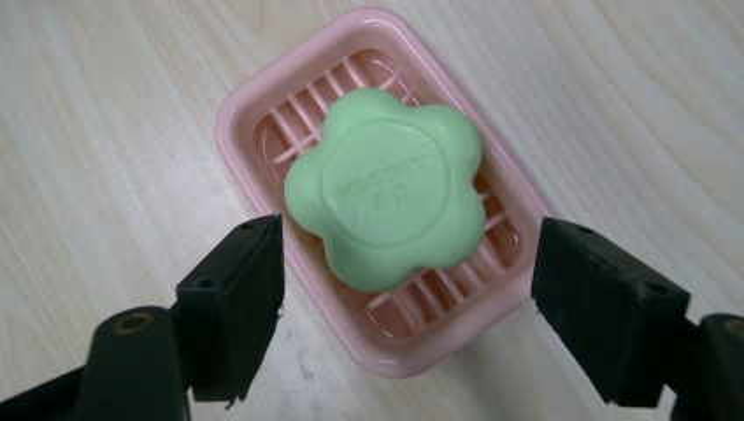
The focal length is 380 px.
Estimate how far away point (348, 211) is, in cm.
11.4
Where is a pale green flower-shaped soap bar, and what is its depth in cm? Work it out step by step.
Pixel: (381, 195)
Edge pixels: (384, 92), (384, 290)
Size in pixels = 290 - 92 = 198 px
Physical size: about 6.2 cm
Depth = focal length * physical size / size in pixels = 380 * 6.2 / 198 = 11.9 cm
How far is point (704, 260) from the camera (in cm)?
15.1
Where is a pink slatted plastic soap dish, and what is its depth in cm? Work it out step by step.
Pixel: (404, 327)
Edge pixels: (290, 51), (482, 329)
Size in pixels = sqrt((482 - 290)^2 + (329 - 51)^2) = 338 px
Physical size: about 12.1 cm
Depth = focal length * physical size / size in pixels = 380 * 12.1 / 338 = 13.6 cm
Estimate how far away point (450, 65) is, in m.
0.168
